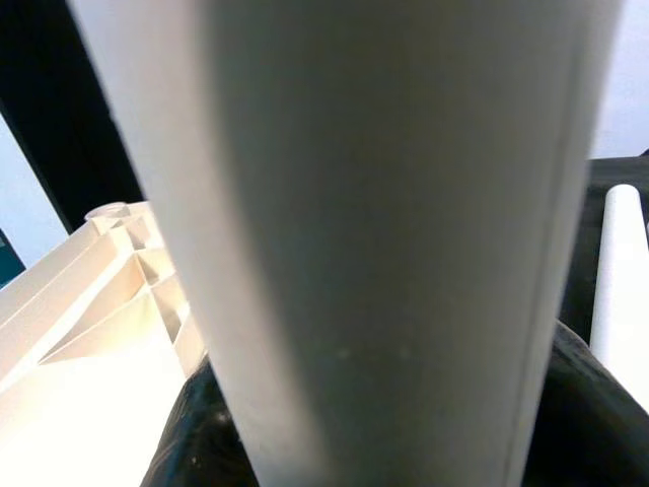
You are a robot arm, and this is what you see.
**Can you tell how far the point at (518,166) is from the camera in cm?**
5 cm

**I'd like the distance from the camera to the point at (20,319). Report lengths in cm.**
27 cm

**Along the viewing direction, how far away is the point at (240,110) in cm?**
4 cm

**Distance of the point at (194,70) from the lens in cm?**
4 cm

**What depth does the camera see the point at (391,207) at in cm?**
4 cm

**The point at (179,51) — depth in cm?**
4 cm

